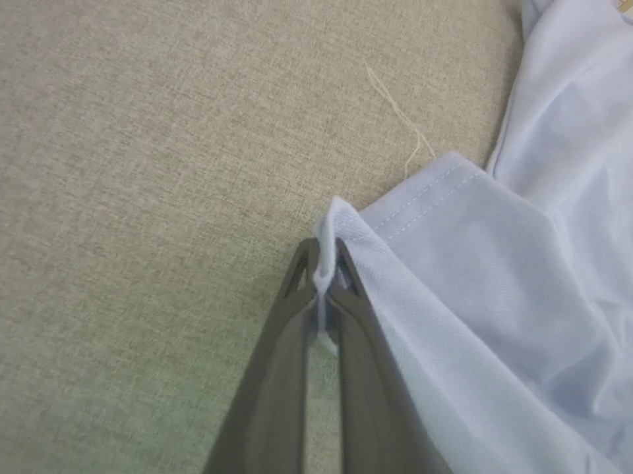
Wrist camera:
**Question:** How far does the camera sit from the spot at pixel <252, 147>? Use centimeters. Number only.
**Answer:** 13.5

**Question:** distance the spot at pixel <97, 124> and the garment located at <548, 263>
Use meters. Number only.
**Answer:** 0.191

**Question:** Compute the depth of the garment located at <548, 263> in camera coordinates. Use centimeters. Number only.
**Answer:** 13.6

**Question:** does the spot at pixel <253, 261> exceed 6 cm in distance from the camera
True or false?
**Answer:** True

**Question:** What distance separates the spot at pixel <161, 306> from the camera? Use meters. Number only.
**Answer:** 0.114

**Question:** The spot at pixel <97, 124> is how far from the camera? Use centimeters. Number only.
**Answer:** 12.0

